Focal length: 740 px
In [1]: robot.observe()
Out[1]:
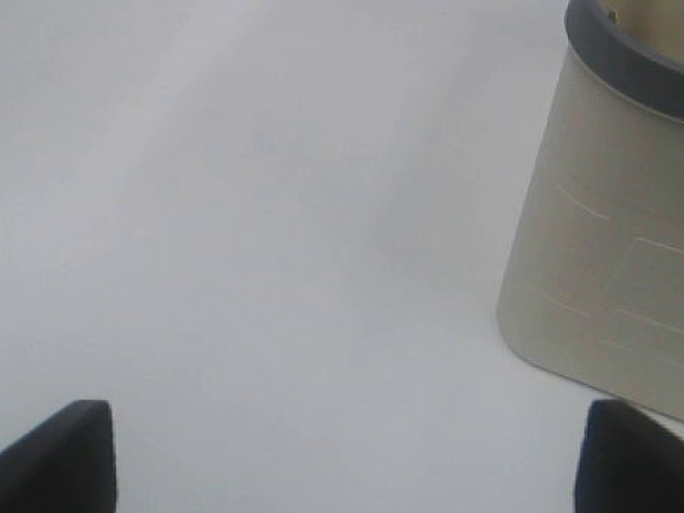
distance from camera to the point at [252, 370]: 41 cm
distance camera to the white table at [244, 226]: 47 cm
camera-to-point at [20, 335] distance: 41 cm
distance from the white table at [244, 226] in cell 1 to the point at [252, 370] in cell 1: 11 cm
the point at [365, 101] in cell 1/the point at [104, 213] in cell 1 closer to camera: The point at [104, 213] in cell 1
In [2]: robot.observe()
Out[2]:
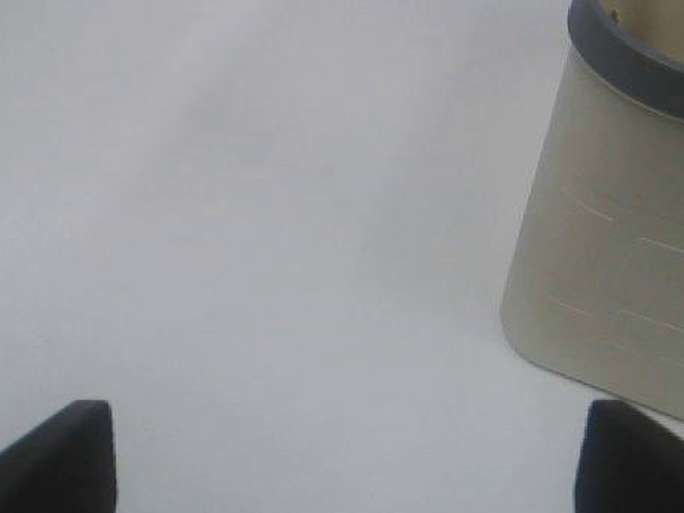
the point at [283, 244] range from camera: 47 cm
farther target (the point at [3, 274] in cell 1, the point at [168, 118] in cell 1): The point at [168, 118] in cell 1
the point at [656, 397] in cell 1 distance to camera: 39 cm
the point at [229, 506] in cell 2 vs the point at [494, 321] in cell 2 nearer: The point at [229, 506] in cell 2
